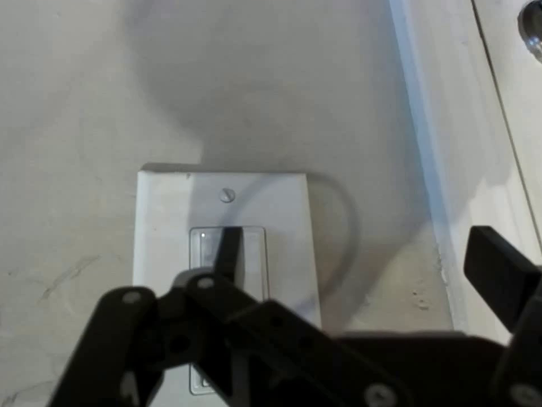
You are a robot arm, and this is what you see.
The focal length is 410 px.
Question: How far back from the lens is pixel 467,31? I need it in centimeters. Reply in plain English.
Answer: From the lens, pixel 467,31 is about 25.5 cm away.

Question: Give me the direct distance from pixel 55,294 to the plate at 286,225. I need it in centimeters. Reply in plain English.
Answer: The distance of pixel 55,294 from the plate at 286,225 is about 10.0 cm.

Question: Find the depth of pixel 146,64. I need it in centimeters. Reply in plain English.
Answer: Looking through the camera, pixel 146,64 is about 20.8 cm away.

Question: How much extra distance from the camera does pixel 145,23 have compared with pixel 106,219? I need it in centimeters. Reply in plain English.
Answer: How much farther pixel 145,23 is than pixel 106,219 from the camera: 3.3 cm.

Question: Does pixel 329,142 appear deeper in the image than pixel 55,294? Return a boolean.
Answer: True

Question: Give an estimate of the distance between pixel 329,142 and pixel 145,23. I need it in centimeters. Reply in plain English.
Answer: The estimated distance from pixel 145,23 to pixel 329,142 is 11.2 cm.

